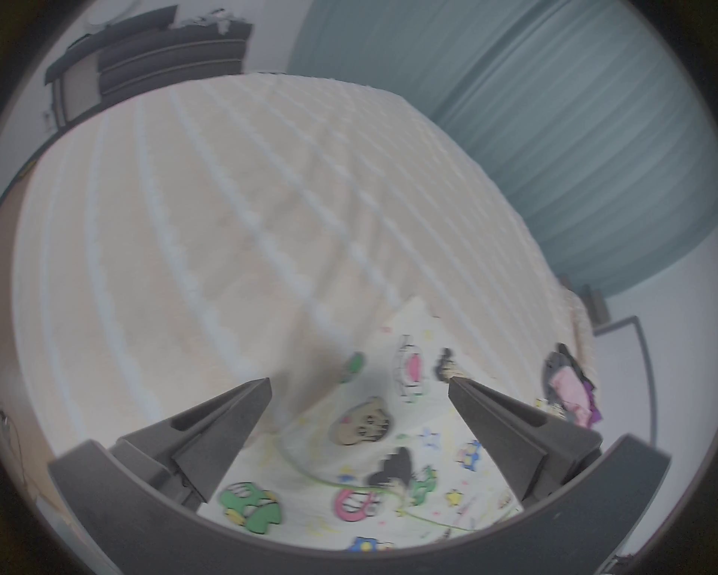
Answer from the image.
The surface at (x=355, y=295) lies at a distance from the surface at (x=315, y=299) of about 4.1 cm.
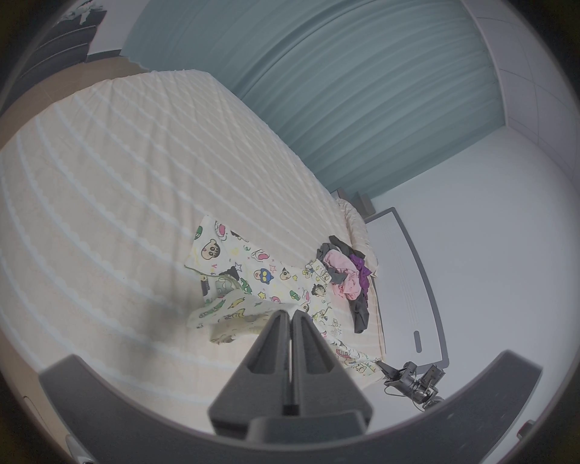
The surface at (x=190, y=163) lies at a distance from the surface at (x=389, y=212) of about 172.6 cm.
